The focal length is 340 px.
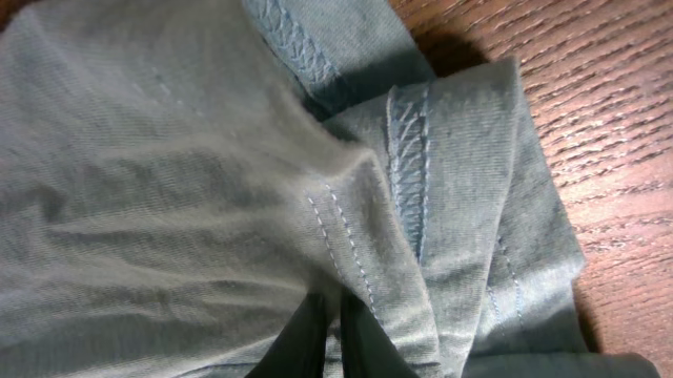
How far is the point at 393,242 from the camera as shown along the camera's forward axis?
84mm

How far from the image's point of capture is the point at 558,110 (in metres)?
0.07

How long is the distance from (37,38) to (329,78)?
62mm

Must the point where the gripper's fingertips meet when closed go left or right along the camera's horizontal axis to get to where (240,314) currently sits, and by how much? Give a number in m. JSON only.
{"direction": "left", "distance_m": 0.028}

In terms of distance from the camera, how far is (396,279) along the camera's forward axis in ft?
0.29

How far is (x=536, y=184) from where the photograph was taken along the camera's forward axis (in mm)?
81

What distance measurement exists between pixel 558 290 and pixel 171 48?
0.364ft

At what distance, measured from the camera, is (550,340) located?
0.10 meters

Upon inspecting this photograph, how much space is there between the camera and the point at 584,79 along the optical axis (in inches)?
2.77

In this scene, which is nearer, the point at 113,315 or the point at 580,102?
the point at 580,102

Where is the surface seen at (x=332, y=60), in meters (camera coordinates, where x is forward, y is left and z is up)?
(0.073, 0.000, 0.027)

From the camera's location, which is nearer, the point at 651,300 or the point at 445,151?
the point at 445,151

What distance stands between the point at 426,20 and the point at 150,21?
0.06 m

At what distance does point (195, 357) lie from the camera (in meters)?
0.11

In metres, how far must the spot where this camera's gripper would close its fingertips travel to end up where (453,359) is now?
0.04

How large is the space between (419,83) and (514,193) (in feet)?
0.12

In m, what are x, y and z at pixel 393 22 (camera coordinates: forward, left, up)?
(0.068, -0.012, 0.033)

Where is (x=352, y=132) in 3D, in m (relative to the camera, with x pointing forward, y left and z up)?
(0.076, -0.004, 0.012)

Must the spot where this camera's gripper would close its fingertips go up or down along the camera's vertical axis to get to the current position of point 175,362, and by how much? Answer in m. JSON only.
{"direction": "down", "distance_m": 0.020}

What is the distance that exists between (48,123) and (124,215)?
0.089 ft

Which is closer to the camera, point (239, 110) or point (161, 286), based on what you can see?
point (239, 110)

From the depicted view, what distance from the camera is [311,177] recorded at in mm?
81

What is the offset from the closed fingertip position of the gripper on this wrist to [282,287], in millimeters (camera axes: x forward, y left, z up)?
(1, 14, 7)

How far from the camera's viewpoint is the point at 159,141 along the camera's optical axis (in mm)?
80

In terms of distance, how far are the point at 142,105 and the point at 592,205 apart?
10.9cm
